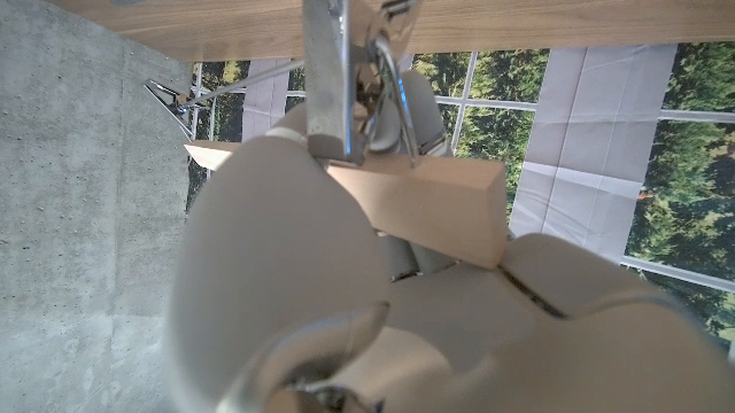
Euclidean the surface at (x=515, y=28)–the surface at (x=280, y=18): 40.9cm
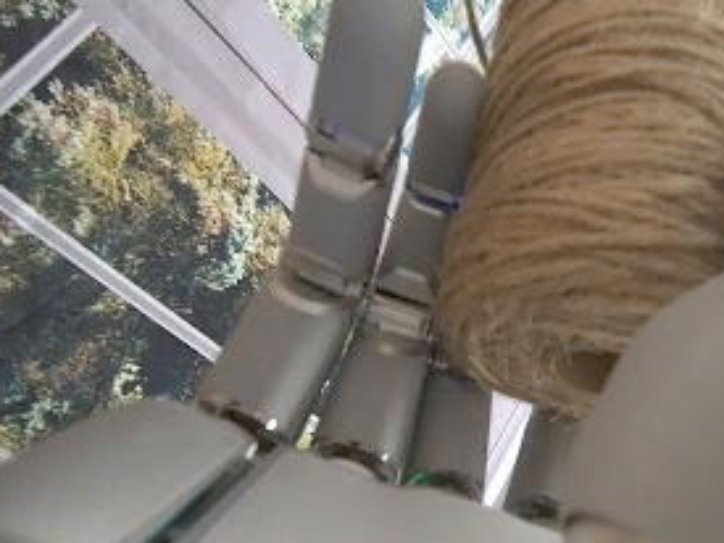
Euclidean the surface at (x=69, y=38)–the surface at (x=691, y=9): 44.0cm
